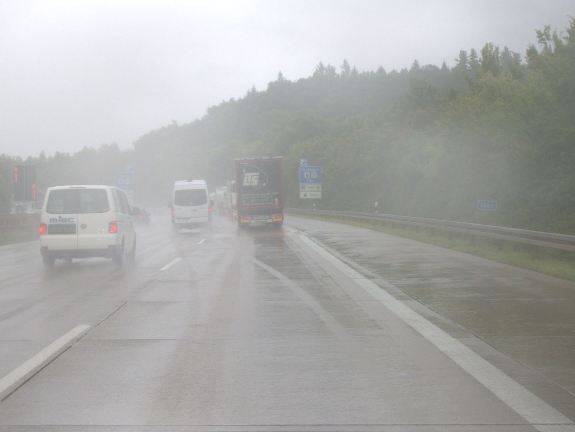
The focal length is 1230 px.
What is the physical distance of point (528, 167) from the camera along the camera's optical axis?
1892 inches

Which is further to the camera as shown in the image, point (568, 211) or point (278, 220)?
point (278, 220)

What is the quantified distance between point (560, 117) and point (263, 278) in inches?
1115

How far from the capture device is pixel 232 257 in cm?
6697

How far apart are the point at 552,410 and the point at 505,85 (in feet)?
183

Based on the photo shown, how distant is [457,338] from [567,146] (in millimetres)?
29136

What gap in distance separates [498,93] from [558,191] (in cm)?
1975

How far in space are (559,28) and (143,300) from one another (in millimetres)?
20360

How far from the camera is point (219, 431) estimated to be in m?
8.34

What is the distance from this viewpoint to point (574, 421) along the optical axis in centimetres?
858

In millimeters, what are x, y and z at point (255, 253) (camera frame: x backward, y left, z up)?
(-67036, 1723, -2013)

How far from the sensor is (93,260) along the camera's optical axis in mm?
27312

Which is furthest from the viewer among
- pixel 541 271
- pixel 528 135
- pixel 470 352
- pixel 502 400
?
pixel 528 135

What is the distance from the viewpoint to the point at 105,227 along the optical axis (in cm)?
2713

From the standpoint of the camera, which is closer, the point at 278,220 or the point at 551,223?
the point at 551,223

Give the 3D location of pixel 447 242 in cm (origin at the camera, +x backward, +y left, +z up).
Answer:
(-3921, -509, -83)

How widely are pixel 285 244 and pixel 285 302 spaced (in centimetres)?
313

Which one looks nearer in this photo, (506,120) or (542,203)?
(542,203)

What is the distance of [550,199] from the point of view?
4448 cm

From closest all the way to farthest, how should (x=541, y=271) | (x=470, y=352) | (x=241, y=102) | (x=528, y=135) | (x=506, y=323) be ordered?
(x=470, y=352)
(x=541, y=271)
(x=506, y=323)
(x=528, y=135)
(x=241, y=102)

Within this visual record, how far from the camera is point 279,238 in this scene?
67054mm

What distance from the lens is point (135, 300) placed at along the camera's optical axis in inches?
1069

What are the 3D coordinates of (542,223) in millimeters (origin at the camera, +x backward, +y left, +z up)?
(-44471, -9190, -262)
